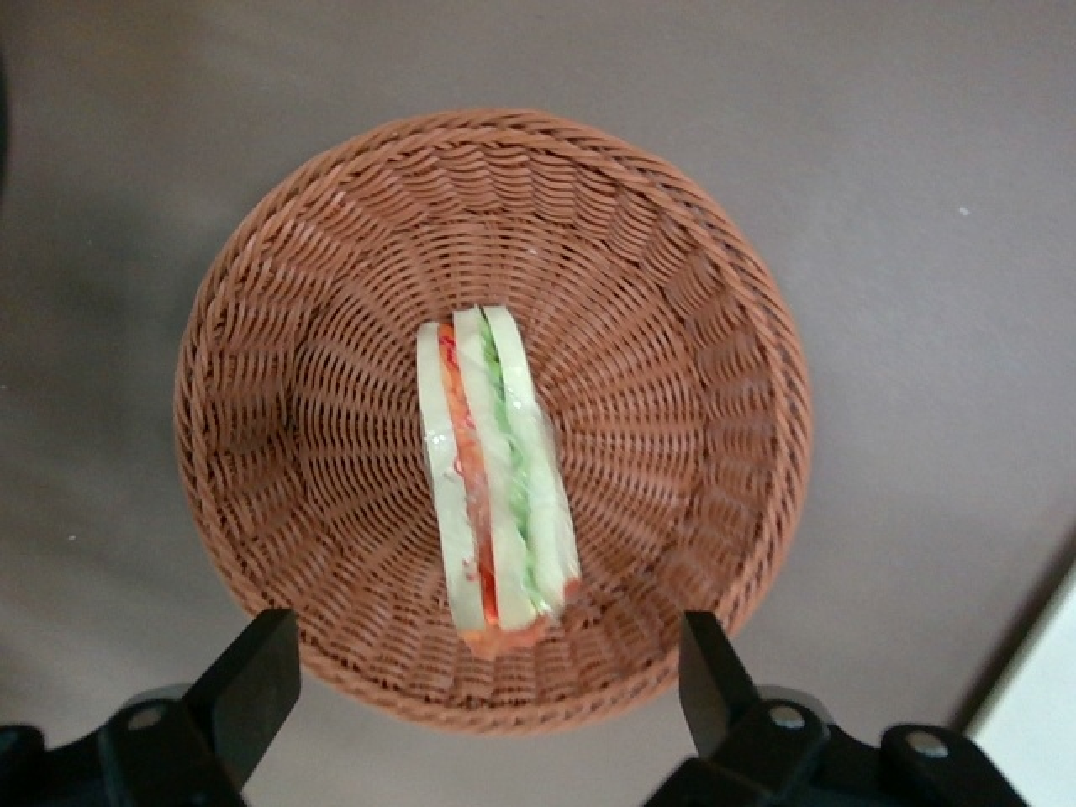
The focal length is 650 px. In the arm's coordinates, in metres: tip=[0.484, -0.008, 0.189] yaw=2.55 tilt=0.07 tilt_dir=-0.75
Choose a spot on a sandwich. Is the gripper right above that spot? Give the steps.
Sandwich: pixel (493, 479)
Where the gripper would land: (525, 512)
Error right in the image ≈ -0.013 m
Error up in the image ≈ 0.010 m
Image right, in the arm's axes = (cos(yaw), sin(yaw)) = (cos(2.55), sin(2.55)) = (-0.830, 0.558)
Image up, in the arm's axes = (-sin(yaw), cos(yaw)) = (-0.558, -0.830)
Move = error right · image right + error up · image up = -0.013 · (-0.830, 0.558) + 0.010 · (-0.558, -0.830) = (0.005, -0.016) m
Target = tip + move = (0.484, -0.008) + (0.005, -0.016) = (0.489, -0.024) m
Length of the move = √(0.005² + (-0.016)²) = 0.017 m
Lined up (within 0.02 m)? 0.017 < 0.02, so yes
